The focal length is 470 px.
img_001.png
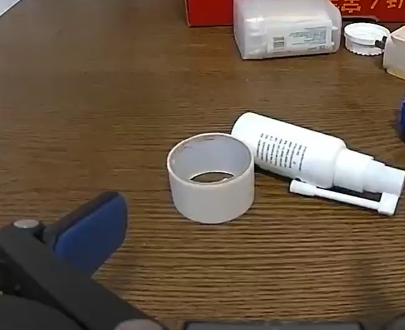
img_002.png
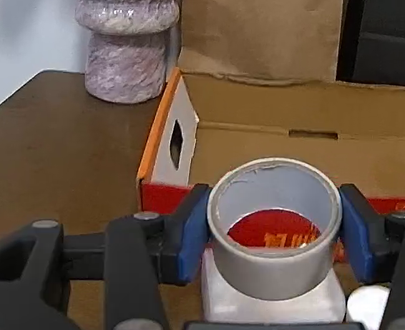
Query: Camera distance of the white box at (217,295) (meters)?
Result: About 0.271 m
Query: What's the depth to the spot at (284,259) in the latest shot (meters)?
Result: About 0.129 m
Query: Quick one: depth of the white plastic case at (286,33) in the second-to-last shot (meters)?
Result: About 0.358 m
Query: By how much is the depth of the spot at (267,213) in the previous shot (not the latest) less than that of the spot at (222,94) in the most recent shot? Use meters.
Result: 0.282 m
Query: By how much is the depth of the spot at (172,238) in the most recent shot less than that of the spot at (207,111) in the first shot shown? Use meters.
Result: 0.210 m
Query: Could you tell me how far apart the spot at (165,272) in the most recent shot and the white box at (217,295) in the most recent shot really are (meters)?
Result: About 0.174 m
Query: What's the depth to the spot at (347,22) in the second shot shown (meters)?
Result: About 0.556 m
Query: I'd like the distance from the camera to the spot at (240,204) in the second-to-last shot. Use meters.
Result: About 0.234 m
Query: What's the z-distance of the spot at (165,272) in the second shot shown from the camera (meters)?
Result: About 0.106 m
